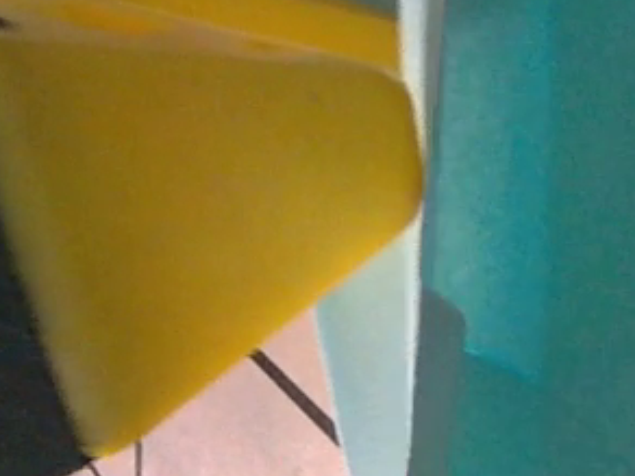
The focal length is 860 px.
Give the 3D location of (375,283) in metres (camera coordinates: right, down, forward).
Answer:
(0.009, 0.007, 0.133)

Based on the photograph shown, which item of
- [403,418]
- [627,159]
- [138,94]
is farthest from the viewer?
[403,418]

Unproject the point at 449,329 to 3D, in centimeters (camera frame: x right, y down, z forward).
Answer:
(1.8, 1.2, 11.3)

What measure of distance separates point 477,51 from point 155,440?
0.526 ft

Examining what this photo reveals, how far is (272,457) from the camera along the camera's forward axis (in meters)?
0.173

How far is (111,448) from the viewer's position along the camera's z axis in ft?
0.234

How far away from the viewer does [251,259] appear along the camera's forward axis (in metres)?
0.073

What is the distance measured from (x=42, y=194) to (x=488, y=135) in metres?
0.059

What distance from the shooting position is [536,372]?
0.103 metres

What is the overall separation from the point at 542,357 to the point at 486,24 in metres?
0.041

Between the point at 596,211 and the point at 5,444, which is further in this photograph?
the point at 596,211

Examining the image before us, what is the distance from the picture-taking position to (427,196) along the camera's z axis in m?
0.114

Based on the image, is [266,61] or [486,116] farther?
[486,116]

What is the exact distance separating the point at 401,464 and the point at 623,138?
0.065 metres

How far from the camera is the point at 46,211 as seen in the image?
0.064 m

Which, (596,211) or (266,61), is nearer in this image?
(266,61)

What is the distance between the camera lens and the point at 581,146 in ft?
0.308

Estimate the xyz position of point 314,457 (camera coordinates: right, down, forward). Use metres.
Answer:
(-0.001, 0.041, 0.157)

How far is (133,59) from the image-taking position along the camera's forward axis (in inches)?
2.57

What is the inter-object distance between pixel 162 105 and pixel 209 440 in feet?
0.476

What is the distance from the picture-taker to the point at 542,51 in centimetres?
9.7

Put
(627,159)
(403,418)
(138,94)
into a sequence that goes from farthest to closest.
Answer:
(403,418), (627,159), (138,94)

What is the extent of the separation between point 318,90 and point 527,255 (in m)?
0.040
